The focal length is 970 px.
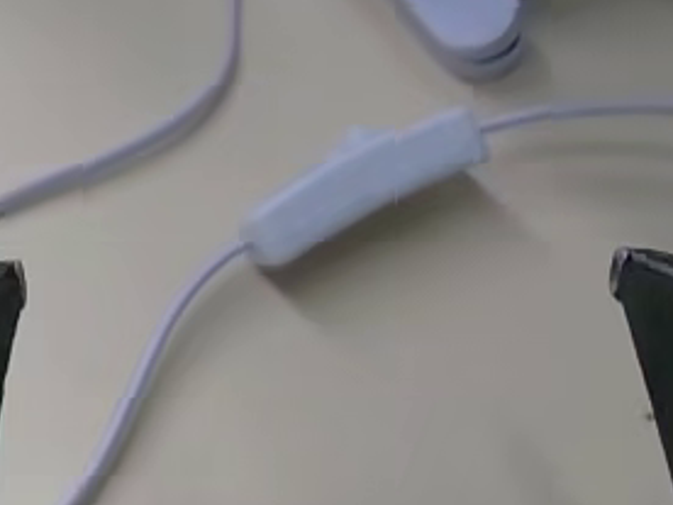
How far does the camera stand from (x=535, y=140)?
0.25m

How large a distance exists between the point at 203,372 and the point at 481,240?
0.232ft

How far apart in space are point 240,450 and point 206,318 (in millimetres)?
31

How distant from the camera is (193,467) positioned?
189 millimetres

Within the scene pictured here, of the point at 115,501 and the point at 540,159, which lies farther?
the point at 540,159

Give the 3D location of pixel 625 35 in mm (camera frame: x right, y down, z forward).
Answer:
(77, -59, 268)

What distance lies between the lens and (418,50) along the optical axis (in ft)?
0.85

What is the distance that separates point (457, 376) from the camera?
0.673ft

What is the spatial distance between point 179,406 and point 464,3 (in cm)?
12.4

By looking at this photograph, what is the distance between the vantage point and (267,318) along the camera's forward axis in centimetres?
20.9

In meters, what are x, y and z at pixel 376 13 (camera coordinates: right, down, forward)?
(0.011, -0.066, 0.265)

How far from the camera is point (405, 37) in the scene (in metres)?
0.26

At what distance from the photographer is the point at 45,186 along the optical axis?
0.22m

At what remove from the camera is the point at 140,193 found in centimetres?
22.3

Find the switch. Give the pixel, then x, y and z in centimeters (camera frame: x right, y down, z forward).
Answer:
(359, 191), at (0.4, -1.3, 20.8)

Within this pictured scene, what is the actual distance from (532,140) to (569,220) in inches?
1.01
